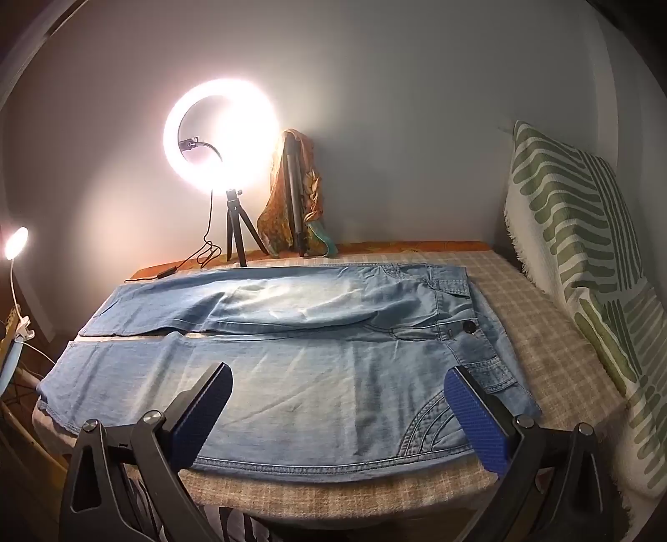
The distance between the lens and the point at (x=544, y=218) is fifty centimetres.
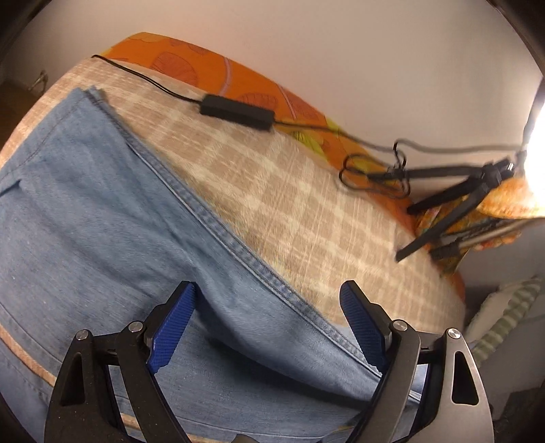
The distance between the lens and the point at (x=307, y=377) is thirteen centimetres.
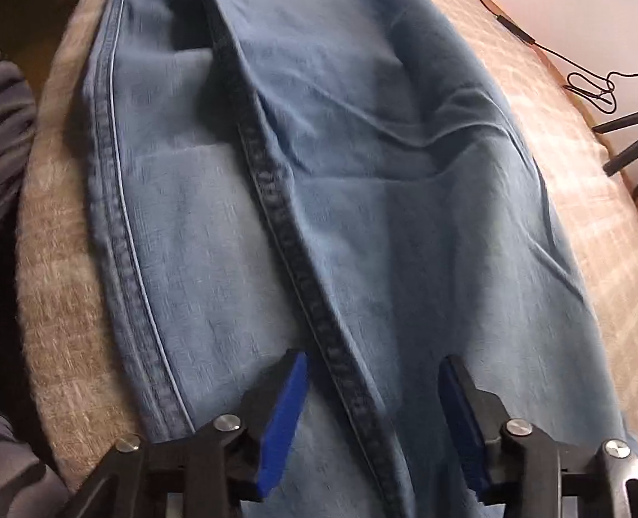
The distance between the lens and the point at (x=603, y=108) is thirty-six centimetres.
